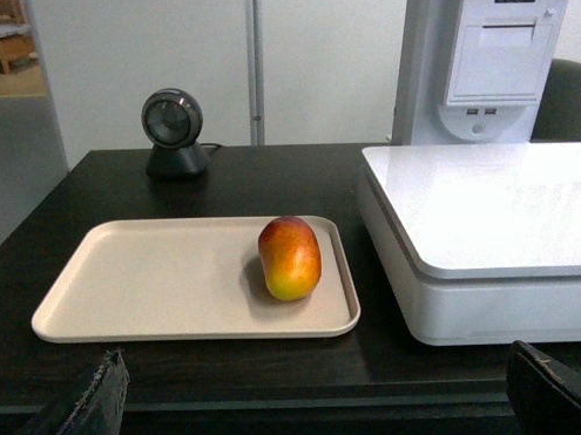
Q1. From the mango @ <290, 259>, how far is pixel <5, 293>?
A1. Best guess: 30.1 cm.

Q2. From the beige tray @ <155, 287>, how far is the round black scanner @ <174, 134>?
A2. Best guess: 31.9 cm.

Q3. From pixel <377, 297>, how far is pixel <403, 116>?
A3. Best guess: 33.5 cm.

